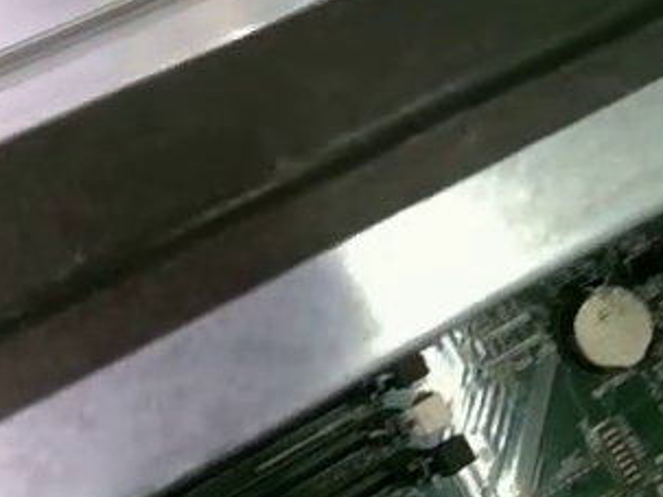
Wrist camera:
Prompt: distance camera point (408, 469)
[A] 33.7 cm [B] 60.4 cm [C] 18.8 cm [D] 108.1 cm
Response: [C] 18.8 cm

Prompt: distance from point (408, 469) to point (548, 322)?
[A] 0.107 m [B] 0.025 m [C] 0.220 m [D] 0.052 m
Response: [D] 0.052 m

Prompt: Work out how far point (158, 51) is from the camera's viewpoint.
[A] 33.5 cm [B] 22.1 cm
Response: [B] 22.1 cm

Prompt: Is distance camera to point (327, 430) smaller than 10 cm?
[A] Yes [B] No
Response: [B] No

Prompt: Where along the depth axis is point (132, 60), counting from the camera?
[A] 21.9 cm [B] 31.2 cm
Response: [A] 21.9 cm

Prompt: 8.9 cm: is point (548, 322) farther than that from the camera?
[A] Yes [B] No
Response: [A] Yes

